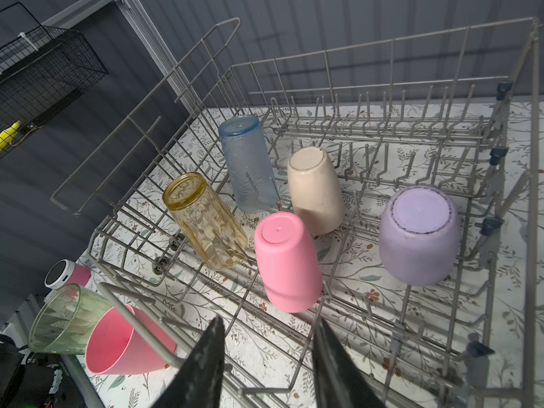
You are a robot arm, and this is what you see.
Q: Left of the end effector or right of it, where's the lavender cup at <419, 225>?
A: Right, that's it.
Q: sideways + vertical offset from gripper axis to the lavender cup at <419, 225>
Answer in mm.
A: Shift 134 mm to the right and 22 mm down.
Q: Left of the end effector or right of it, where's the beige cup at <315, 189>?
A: Right, that's it.
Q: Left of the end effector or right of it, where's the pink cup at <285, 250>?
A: Right, that's it.
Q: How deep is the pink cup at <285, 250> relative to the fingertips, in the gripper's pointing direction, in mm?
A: It's 131 mm.
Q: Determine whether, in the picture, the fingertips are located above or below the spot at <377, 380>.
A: In the picture, the fingertips are above the spot at <377, 380>.
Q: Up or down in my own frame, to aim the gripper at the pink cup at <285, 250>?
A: In the tool frame, pointing straight at the pink cup at <285, 250> requires the gripper to move down.
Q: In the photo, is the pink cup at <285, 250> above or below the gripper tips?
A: In the photo, the pink cup at <285, 250> is above the gripper tips.
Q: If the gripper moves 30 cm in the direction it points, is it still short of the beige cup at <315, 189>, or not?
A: nope
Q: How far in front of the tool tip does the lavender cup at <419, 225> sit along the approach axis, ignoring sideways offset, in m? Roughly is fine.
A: Looks like 0.10 m.
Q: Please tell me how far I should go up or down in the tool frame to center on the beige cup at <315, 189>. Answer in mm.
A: The TCP, moving up or down in the end effector's frame to center on the beige cup at <315, 189>, needs to go 34 mm down.
